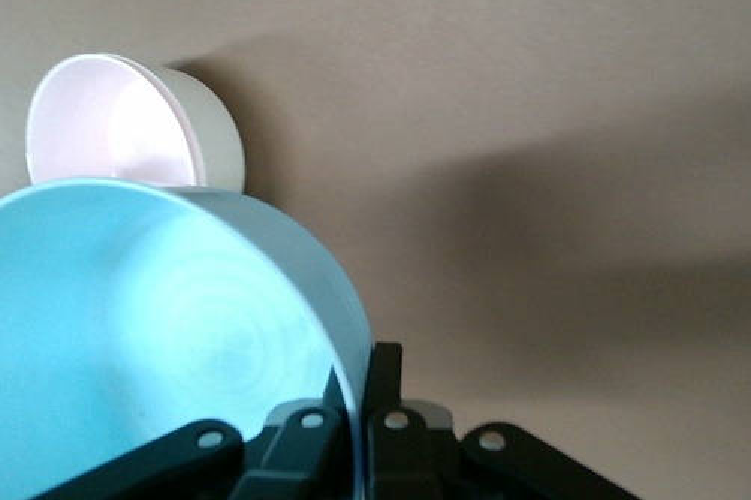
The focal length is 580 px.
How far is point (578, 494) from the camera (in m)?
0.10
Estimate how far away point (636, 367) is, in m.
0.26
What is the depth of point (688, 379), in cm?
25.1
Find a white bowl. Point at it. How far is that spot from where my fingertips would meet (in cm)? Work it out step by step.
Where the fingertips would meet: pixel (372, 377), depth ≈ 16.4 cm
White bowl: pixel (109, 116), depth ≈ 33.3 cm
Forward = object depth − fingertip depth = 33.3 − 16.4 = 16.9 cm
Right of the fingertips ≈ -16.3 cm
Down from the fingertips ≈ -8.9 cm
Total distance = √(forward² + right² + down²) = √(16.9² + (-16.3)² + (-8.9)²) = 25.1 cm
